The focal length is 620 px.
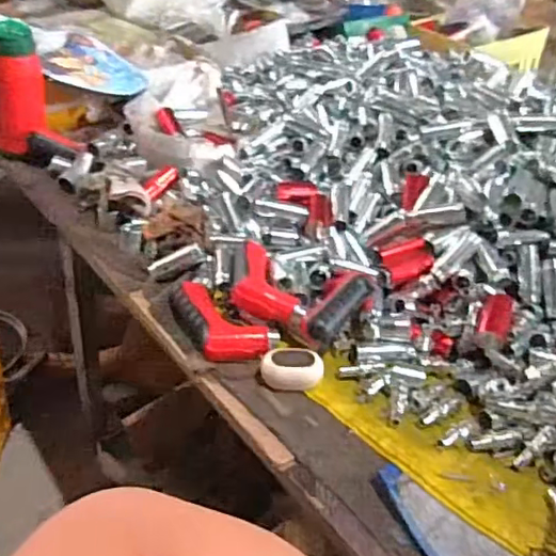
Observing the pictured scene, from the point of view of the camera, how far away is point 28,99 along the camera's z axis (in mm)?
937

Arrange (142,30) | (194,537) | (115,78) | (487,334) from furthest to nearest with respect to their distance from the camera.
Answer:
(142,30) > (115,78) > (487,334) > (194,537)

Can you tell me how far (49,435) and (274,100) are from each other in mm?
796

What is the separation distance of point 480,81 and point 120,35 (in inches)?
37.18

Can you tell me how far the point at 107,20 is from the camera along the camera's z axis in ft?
5.28

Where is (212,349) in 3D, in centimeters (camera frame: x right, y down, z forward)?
(-6.9, 7.6, 65.4)

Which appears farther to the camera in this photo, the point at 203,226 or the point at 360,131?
the point at 360,131

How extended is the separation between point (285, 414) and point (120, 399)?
627 millimetres

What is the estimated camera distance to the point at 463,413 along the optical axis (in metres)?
0.64

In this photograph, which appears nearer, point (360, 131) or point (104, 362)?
point (360, 131)

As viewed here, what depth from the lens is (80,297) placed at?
1.01 m

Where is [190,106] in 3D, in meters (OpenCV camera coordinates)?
(-0.150, -0.294, 1.057)

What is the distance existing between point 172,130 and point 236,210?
0.22 metres

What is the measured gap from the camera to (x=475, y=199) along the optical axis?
0.75 meters

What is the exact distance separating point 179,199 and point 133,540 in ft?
2.09

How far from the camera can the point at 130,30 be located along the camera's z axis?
1572 millimetres

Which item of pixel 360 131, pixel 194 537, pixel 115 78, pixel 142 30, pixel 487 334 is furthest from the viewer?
pixel 142 30

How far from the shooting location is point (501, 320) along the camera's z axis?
2.190 ft

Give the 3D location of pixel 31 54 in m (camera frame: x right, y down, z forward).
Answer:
(-0.369, -0.333, 0.917)

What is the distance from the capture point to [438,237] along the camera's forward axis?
0.77 m

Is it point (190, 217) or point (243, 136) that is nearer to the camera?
point (190, 217)

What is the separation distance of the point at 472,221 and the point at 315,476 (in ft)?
1.23

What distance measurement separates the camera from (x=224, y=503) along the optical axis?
3.611 feet
